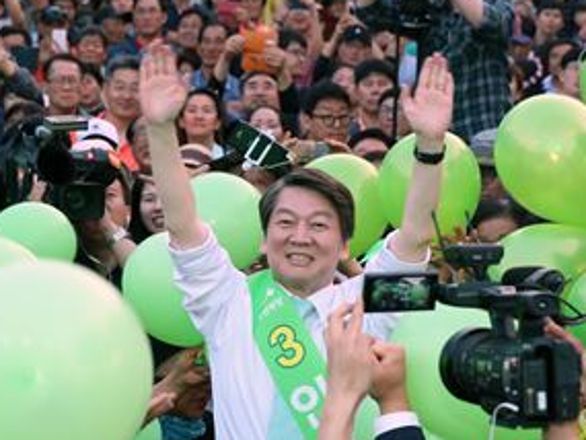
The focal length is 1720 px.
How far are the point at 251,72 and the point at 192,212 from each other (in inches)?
228

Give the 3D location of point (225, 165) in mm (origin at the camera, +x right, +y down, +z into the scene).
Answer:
(-248, -199, 6310)

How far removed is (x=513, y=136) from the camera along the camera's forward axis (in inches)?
214

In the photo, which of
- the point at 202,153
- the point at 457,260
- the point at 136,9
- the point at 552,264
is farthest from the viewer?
the point at 136,9

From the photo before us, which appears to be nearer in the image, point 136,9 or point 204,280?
point 204,280

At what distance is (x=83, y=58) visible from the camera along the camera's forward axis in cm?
1042

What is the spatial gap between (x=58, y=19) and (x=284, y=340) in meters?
7.95

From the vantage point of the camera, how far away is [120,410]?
7.74 feet

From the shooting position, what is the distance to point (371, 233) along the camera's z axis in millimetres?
5825

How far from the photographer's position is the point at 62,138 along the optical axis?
5379 millimetres

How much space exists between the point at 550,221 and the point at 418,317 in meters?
1.79

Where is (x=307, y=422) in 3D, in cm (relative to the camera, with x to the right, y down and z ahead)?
(3, 46, 389)

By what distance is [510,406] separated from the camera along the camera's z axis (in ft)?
8.94

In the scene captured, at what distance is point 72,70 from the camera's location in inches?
330

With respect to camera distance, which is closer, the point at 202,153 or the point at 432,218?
the point at 432,218

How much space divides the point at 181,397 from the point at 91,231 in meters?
1.11

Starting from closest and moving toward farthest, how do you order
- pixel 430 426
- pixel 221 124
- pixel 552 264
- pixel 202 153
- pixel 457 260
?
pixel 457 260 → pixel 430 426 → pixel 552 264 → pixel 202 153 → pixel 221 124

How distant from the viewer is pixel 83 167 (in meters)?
5.31

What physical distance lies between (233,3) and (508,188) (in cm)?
865

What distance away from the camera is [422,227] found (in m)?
4.04

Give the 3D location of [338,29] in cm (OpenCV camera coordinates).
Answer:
(33, -137, 1250)

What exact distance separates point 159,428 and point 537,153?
168 centimetres

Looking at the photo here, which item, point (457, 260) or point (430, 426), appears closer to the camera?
point (457, 260)
